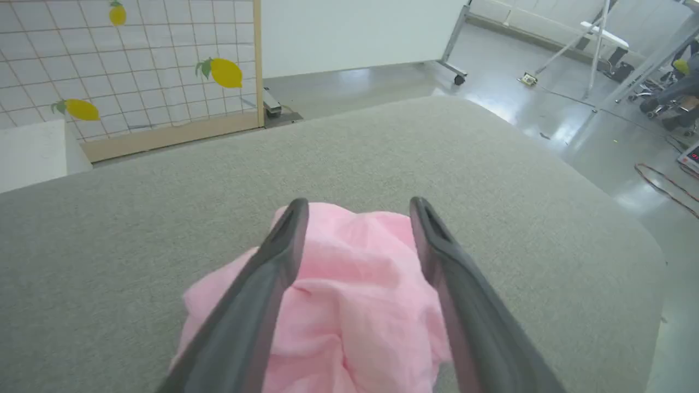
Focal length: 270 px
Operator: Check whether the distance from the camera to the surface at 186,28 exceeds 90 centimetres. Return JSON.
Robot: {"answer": false}
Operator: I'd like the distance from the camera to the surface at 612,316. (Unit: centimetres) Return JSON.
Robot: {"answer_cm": 25.9}
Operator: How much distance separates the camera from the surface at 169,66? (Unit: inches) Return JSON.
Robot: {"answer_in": 24.8}
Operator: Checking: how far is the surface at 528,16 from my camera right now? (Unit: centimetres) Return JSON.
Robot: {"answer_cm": 256.3}
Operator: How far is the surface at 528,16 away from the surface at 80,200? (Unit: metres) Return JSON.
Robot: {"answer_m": 3.535}
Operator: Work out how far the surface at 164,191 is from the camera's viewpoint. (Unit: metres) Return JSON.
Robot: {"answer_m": 0.250}
